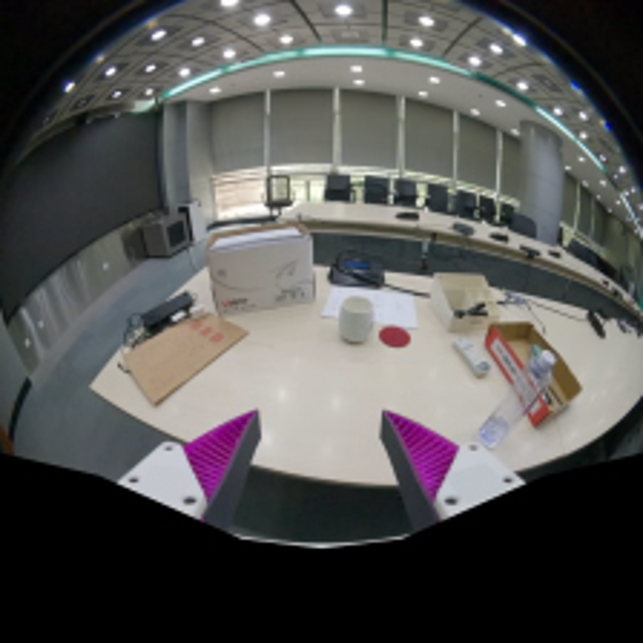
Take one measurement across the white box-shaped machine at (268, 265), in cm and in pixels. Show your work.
Real span ≈ 29.7 cm
Endpoints: (211, 274), (311, 260)
Span in the image = √((311 - 211)² + (274 - 260)²) = 101 px
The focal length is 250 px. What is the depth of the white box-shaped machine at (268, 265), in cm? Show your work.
Depth = focal length × real span / span in the image = 250 × 29.7 / 101 = 73.5 cm
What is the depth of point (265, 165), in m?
4.264
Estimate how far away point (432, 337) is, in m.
0.680
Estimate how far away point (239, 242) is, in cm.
69.6
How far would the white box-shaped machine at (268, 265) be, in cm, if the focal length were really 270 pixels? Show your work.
Depth = focal length × real span / span in the image = 270 × 29.7 / 101 = 79.4 cm
